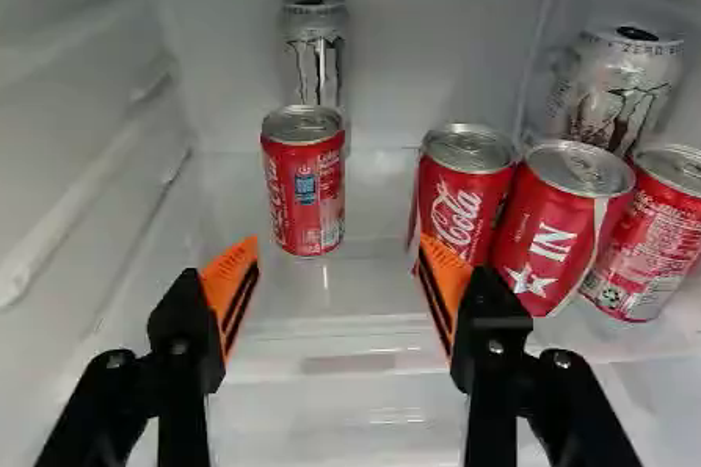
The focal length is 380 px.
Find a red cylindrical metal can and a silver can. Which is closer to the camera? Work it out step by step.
Red cylindrical metal can: at (300, 135), depth ≈ 23.9 cm
Silver can: at (314, 19), depth ≈ 29.9 cm
Comparison: 23.9 < 29.9
Closer: red cylindrical metal can
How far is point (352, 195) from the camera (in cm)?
41.5
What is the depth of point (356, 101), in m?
0.404
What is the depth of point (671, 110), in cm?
24.6
